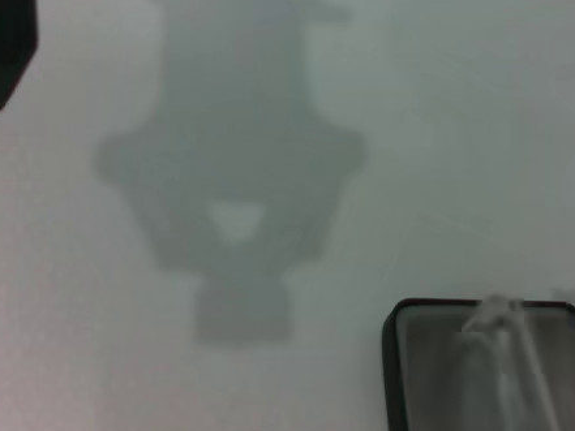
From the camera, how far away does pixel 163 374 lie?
0.251 metres

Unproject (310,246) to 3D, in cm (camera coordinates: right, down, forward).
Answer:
(0.8, 1.1, 28.0)

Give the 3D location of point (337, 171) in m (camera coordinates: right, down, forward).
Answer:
(0.019, -0.017, 0.296)

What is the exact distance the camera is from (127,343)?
0.833 ft

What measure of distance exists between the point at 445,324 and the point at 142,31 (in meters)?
0.161

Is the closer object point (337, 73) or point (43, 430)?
point (43, 430)

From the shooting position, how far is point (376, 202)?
293 millimetres

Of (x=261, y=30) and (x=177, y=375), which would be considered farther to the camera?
(x=261, y=30)

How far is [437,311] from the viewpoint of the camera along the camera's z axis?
257 millimetres

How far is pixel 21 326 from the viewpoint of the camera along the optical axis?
0.251 metres

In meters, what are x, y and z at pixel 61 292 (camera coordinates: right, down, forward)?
(-0.071, 0.024, 0.258)

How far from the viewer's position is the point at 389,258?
0.283 m

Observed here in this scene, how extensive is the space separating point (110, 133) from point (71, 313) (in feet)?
0.221

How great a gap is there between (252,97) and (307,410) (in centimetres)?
12.1

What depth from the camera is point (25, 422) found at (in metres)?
0.239

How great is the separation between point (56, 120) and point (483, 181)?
160 millimetres

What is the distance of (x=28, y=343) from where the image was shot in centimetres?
24.9

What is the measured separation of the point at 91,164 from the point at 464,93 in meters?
0.153

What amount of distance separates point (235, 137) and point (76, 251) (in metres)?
0.071

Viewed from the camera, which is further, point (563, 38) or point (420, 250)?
point (563, 38)

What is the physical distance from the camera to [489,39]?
34.2 cm
